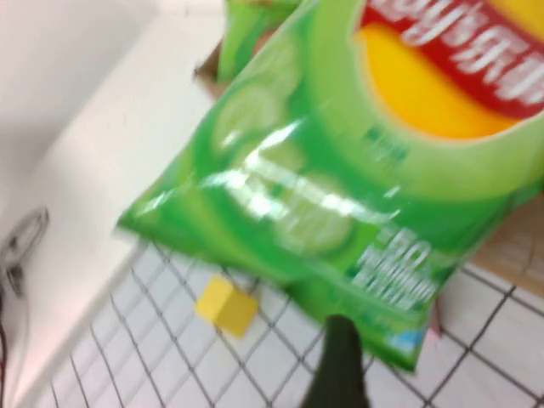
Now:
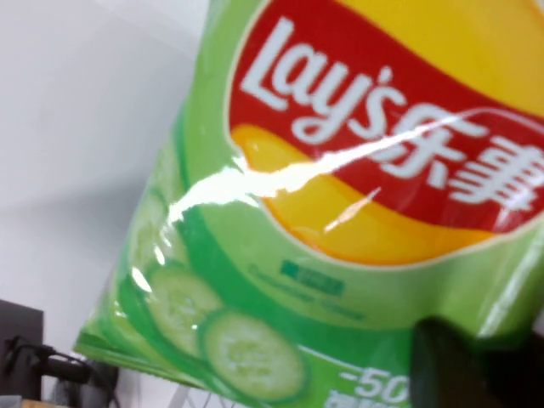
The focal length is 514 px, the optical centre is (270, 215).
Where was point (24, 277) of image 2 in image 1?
out of view
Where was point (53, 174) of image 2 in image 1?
out of view
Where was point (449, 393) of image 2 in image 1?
on the gripper
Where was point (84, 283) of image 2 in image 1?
out of view
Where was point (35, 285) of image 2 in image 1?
out of view
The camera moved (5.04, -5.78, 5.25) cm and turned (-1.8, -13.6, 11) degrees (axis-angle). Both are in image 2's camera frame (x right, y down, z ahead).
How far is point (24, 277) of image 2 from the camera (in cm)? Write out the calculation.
In image 1: out of view, so can't triangulate
Depth ≈ 117.8 cm
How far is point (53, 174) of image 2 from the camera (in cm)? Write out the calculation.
In image 1: out of view, so can't triangulate
Depth ≈ 108.7 cm
